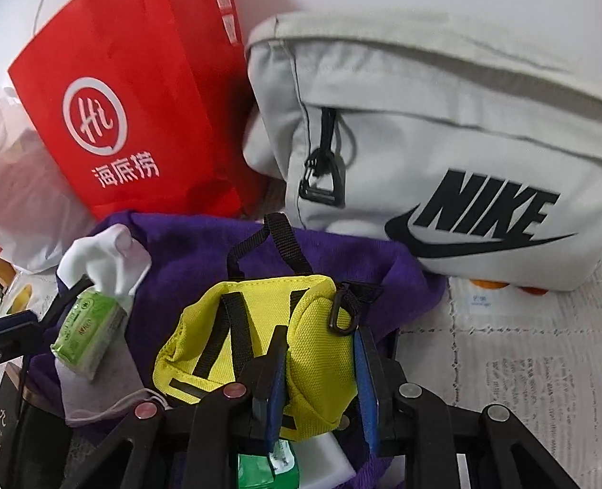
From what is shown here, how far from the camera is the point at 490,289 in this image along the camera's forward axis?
0.646ft

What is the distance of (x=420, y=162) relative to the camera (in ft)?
0.50

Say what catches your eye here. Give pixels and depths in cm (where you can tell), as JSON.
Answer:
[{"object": "grey Nike bag", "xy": [460, 141], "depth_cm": 14.0}, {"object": "small yellow pouch", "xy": [312, 351], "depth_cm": 10.2}, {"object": "dark box", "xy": [25, 436]}, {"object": "fruit-print cover", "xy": [555, 393], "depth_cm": 12.7}]

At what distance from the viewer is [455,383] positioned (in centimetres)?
15.7

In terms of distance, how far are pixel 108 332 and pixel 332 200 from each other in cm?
21.0

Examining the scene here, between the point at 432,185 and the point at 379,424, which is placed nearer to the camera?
the point at 379,424

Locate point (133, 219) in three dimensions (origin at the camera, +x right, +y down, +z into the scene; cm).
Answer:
(-18.4, -3.0, 28.5)

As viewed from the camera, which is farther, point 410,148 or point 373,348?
point 410,148

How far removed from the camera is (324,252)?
0.21 meters

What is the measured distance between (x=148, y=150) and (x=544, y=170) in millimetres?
299

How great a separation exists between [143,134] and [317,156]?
0.500ft

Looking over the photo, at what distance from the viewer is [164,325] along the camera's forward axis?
0.735ft

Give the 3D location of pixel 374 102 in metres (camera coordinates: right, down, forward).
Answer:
(0.040, -0.080, 0.147)

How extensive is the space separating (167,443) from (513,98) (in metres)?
0.22

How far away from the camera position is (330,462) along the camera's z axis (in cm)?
10.5

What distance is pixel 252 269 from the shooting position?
243 mm

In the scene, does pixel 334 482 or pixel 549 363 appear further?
pixel 549 363

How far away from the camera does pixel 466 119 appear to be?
0.14 metres
